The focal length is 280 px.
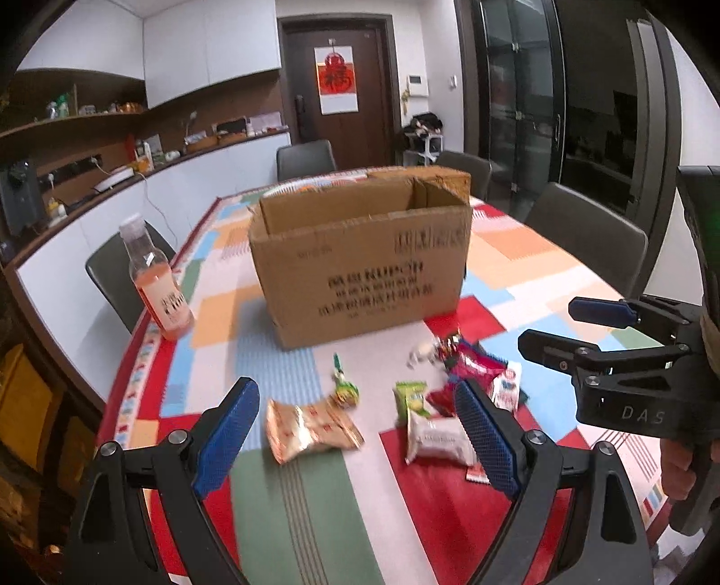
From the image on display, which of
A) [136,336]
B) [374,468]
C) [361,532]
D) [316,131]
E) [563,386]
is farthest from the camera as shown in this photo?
[316,131]

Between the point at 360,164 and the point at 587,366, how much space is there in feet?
8.71

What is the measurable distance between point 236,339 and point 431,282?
26.5 centimetres

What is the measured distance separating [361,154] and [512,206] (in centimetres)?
144.8

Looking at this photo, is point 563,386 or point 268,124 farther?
point 268,124

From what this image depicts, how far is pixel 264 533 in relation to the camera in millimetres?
163

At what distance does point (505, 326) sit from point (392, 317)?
15.4cm

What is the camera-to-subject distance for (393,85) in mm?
1805

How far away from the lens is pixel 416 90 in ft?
6.06

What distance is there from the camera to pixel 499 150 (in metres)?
1.53

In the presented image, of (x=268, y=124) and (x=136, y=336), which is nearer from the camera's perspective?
(x=136, y=336)

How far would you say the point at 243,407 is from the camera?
0.10 metres

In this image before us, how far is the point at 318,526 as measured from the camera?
170 mm

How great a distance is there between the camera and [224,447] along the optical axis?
7.9 cm

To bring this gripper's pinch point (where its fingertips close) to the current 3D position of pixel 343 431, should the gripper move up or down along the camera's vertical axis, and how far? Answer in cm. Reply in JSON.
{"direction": "down", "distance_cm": 7.3}

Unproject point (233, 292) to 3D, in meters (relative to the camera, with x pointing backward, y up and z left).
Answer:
(-0.445, 0.024, 0.213)

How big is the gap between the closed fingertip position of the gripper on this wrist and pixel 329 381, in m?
0.17

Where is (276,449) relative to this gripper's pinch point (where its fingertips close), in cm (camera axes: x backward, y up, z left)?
(-6.2, -7.9, 6.4)

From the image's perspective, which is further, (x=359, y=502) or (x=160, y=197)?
(x=160, y=197)

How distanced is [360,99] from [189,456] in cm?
270.2

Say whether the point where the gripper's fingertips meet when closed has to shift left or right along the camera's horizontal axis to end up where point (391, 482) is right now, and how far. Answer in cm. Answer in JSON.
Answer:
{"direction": "right", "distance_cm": 3.0}

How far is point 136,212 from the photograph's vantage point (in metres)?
1.02

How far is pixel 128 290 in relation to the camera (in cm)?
61.9

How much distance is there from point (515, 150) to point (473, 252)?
151.6 cm

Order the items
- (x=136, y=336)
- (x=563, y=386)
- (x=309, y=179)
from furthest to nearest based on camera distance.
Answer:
(x=309, y=179) → (x=136, y=336) → (x=563, y=386)

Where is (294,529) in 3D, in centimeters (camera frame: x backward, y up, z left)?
(-16.7, -18.2, 5.1)

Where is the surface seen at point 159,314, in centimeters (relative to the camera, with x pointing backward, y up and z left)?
(-32.8, -1.2, 28.7)
